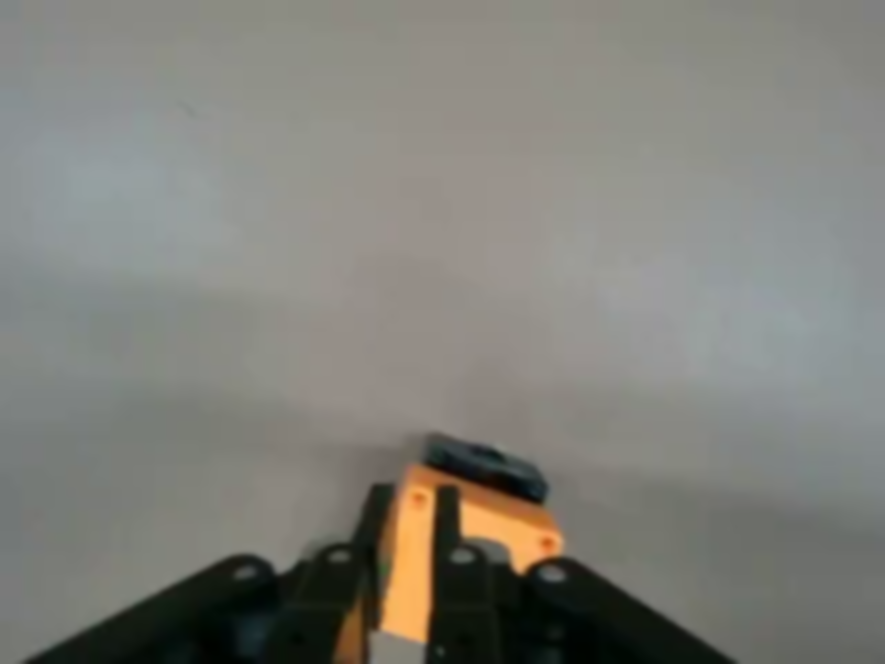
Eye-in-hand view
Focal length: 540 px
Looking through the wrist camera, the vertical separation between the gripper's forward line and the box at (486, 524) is 50 mm down.
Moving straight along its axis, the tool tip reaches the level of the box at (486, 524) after 94 mm.
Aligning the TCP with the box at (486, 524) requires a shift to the right.
